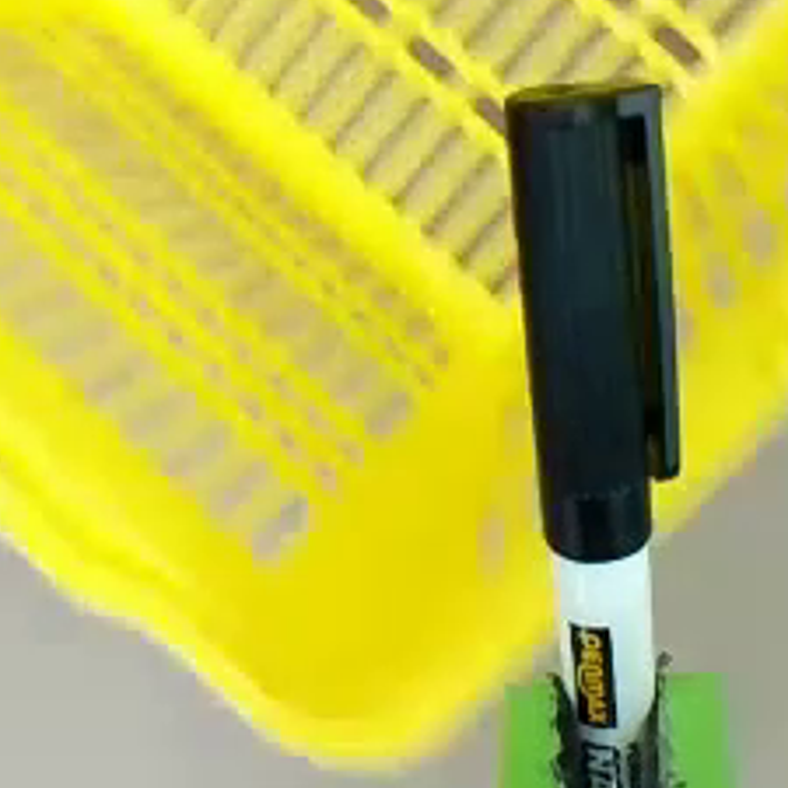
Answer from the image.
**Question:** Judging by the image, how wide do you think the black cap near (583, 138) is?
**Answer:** Just about 0.6 inches.

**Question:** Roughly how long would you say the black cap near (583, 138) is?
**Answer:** 1.9 inches, roughly.

